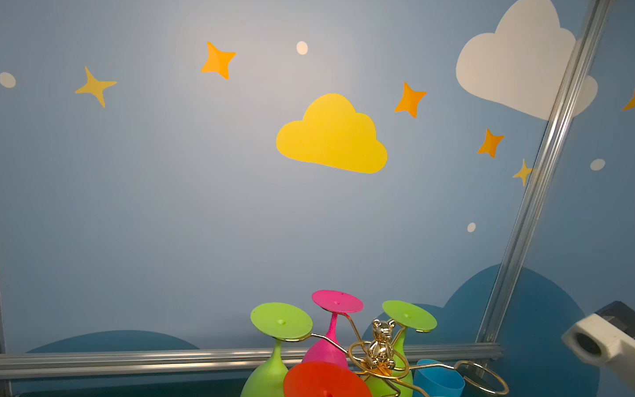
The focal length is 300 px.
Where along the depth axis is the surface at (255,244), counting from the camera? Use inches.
About 24.4 inches

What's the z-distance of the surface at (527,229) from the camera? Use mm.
About 853 millimetres

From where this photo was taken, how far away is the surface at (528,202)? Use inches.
About 33.7 inches

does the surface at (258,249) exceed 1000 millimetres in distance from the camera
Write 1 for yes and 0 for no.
0

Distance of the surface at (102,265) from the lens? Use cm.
About 52.1 centimetres

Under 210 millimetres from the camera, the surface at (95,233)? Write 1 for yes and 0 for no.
0

